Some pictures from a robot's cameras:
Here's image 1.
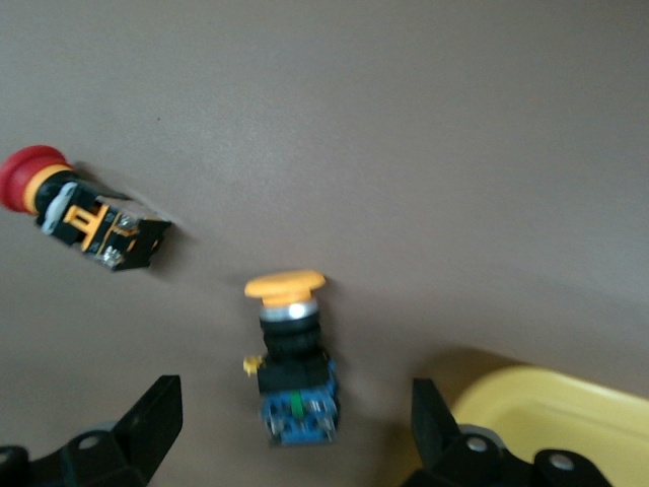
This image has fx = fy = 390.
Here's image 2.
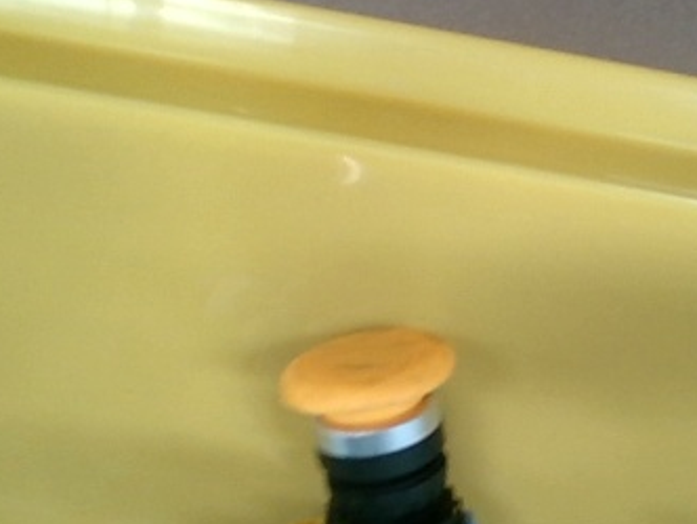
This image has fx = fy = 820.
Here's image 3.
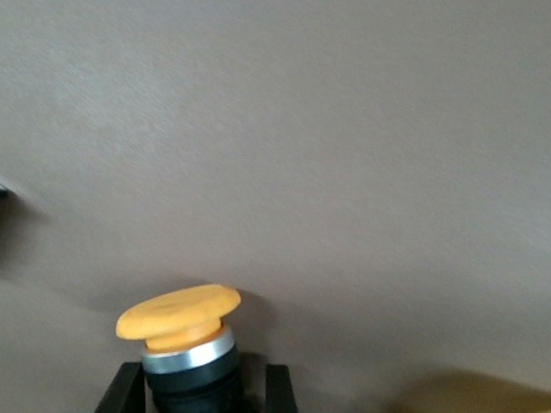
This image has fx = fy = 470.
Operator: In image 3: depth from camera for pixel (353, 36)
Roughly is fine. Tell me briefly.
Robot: Close to 166 millimeters.
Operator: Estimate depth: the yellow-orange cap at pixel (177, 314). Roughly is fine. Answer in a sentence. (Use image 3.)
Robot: I'd say 135 millimeters.
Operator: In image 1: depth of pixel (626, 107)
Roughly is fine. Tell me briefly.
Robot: 194 millimeters.
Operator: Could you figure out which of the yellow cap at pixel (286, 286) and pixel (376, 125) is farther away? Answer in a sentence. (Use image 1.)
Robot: That would be pixel (376, 125).
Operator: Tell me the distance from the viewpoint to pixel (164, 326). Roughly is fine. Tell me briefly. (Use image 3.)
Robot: Roughly 133 millimeters from the viewpoint.
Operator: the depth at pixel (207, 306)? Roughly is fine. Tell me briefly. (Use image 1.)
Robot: 213 millimeters, roughly.
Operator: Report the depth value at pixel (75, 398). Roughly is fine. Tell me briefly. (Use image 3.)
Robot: Looks like 164 millimeters.
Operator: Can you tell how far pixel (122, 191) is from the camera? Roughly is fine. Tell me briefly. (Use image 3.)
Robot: Roughly 165 millimeters.
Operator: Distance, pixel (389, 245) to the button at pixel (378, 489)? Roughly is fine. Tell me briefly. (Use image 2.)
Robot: Around 57 millimeters.
